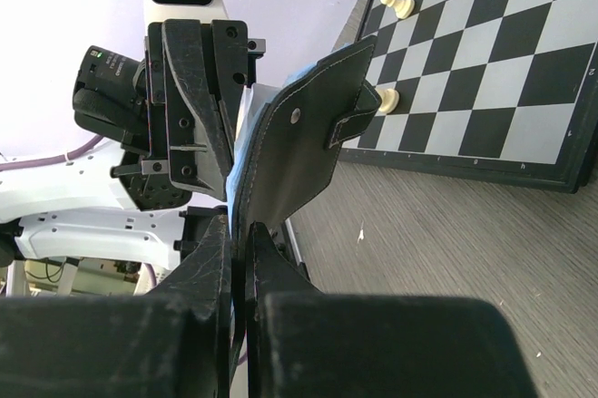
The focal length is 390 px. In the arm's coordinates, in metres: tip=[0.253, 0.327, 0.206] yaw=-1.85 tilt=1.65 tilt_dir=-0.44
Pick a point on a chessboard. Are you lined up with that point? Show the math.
Chessboard: pixel (503, 58)
Spot straight below the gripper: (574, 336)
Error right in the picture ≈ 0.079 m, after correcting for the viewing angle (in raw pixels, the point is left of the landing spot)
Error up in the picture ≈ 0.161 m
Picture right, in the arm's axes = (cos(yaw), sin(yaw)) = (cos(-1.85), sin(-1.85)) = (-0.276, -0.961)
Picture up, in the arm's axes = (-sin(yaw), cos(yaw)) = (0.961, -0.276)
Move = error right · picture right + error up · picture up = 0.079 · (-0.276, -0.961) + 0.161 · (0.961, -0.276) = (0.133, -0.120) m
Goal = tip + move = (0.253, 0.327) + (0.133, -0.120) = (0.386, 0.207) m
Length of the move = √(0.133² + (-0.120)²) = 0.179 m
Lined up (within 0.02 m)? 0.179 ≥ 0.02, so no
